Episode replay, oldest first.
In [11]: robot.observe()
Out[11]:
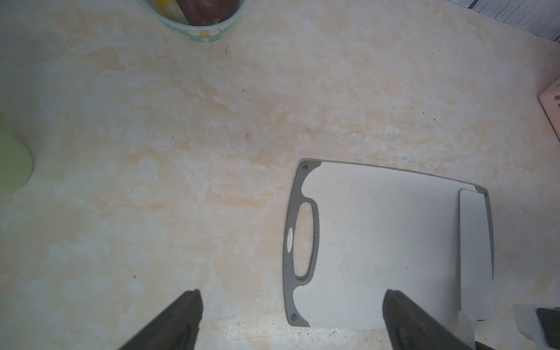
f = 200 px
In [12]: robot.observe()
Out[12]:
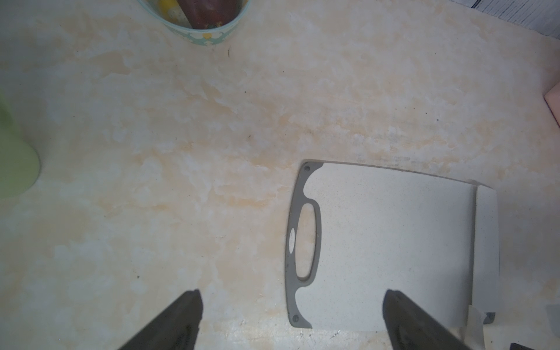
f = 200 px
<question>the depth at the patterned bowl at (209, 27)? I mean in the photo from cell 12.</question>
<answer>210 millimetres</answer>
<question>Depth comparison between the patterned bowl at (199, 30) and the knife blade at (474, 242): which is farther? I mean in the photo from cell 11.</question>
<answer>the knife blade</answer>
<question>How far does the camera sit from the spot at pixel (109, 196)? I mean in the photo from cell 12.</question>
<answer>211 millimetres</answer>
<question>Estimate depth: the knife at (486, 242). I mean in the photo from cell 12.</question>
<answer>309 millimetres</answer>
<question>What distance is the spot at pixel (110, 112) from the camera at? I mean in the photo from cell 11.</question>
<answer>214 millimetres</answer>
